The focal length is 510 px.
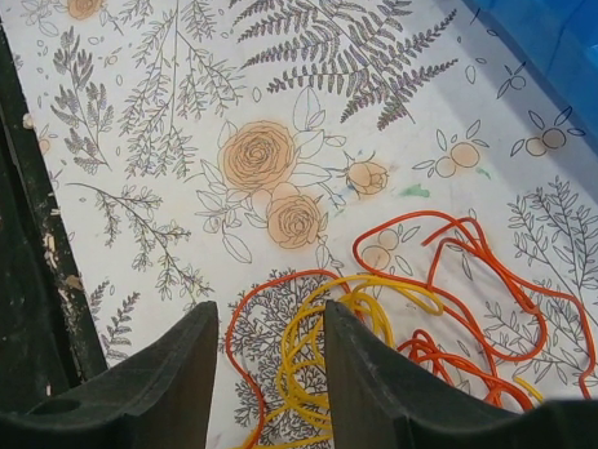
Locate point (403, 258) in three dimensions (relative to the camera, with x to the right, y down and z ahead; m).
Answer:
(0.045, 0.015, 0.223)

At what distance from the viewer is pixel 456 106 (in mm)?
239

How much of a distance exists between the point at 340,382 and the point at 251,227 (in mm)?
144

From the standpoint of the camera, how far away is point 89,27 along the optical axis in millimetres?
318

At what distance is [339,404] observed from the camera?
111 mm

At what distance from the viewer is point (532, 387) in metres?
0.194

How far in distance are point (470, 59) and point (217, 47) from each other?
13.5 cm

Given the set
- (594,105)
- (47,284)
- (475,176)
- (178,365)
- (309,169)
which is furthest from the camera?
(47,284)

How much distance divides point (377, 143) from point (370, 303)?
0.261ft

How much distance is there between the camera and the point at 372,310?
0.206 metres

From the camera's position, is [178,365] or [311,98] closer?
[178,365]

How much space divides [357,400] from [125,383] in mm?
40

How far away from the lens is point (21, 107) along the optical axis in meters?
0.319

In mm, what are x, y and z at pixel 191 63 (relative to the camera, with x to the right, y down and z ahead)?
(-61, -90, 287)

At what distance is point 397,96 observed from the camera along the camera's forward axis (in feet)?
0.816

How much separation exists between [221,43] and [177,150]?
67 mm

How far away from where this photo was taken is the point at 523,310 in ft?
0.666

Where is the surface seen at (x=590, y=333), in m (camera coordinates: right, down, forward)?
(0.112, 0.042, 0.196)

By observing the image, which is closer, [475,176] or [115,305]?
[475,176]

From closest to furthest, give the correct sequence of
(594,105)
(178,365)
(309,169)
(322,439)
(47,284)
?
(178,365) → (594,105) → (322,439) → (309,169) → (47,284)

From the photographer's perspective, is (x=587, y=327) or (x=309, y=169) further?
(x=309, y=169)

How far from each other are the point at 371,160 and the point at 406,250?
0.154 feet

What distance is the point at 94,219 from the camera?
271mm
